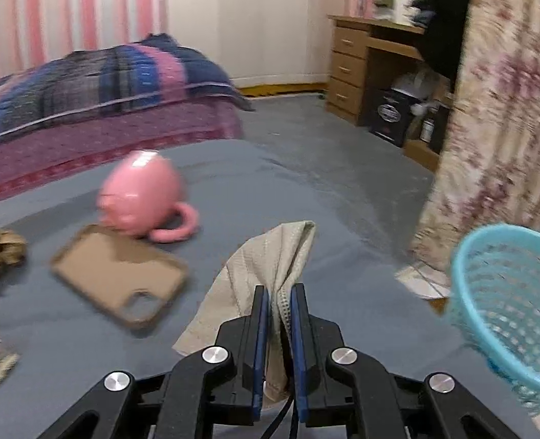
Q: What's the camera's distance to the grey-covered table at [73, 352]? In m, please. No need to be exact. Tell me briefly.
A: About 0.20 metres from the camera.
Q: Depth reading at the beige cloth at [268, 270]? In m, please. No need to be exact. Tell me briefly.
A: Roughly 0.12 metres.
Q: The pink mug at [142, 198] is how far from the camera? In m, please. No need to be exact. Tell me briefly.
A: Maybe 0.29 metres.
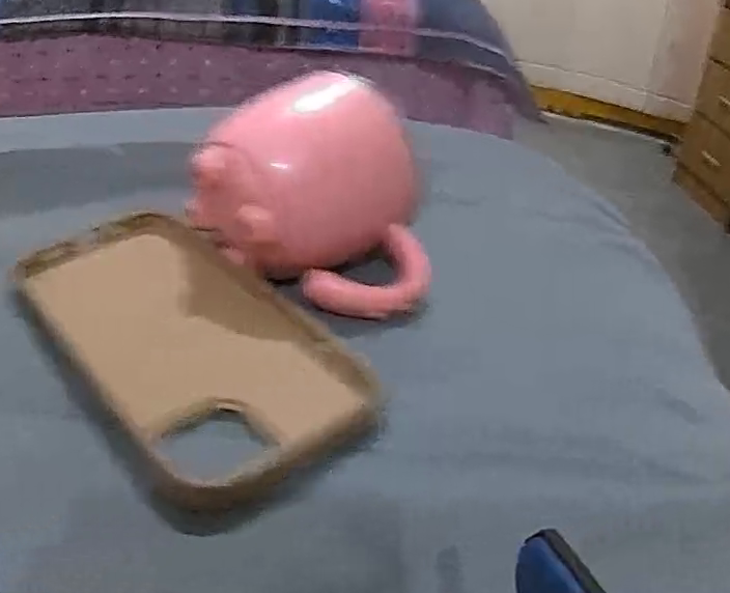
Q: What's the camera's distance to the tan phone case at [198, 354]? In m, please. No need to be exact. Tell me briefly.
A: About 0.21 metres from the camera.
Q: Depth reading at point [408, 376]? In m, please. No need to be exact. Tell me briefly.
A: Roughly 0.22 metres.
Q: Point [393, 432] is how far from the camera? In m, please. No need to be exact. Tell me briefly.
A: Maybe 0.20 metres.
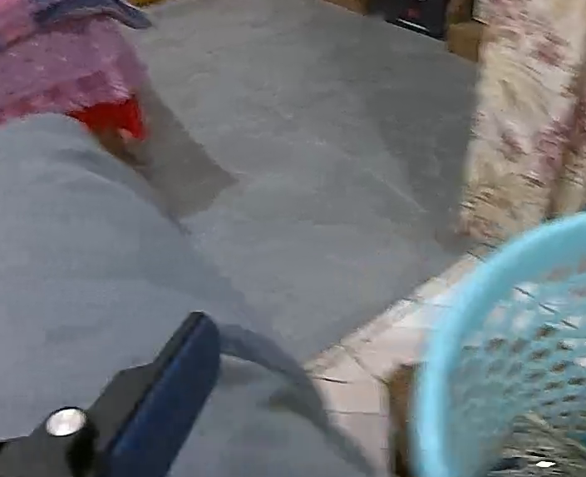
Q: What's the camera's distance to point [556, 357]? In m, please. No need to be exact. Tell me briefly.
A: About 0.30 metres from the camera.
Q: Depth reading at point [189, 12]? In m, please. No need to be exact. Tell me briefly.
A: Roughly 2.05 metres.
Q: Point [282, 53] is how far from the camera? In m, please. No need to be exact. Tell me briefly.
A: Maybe 1.65 metres.
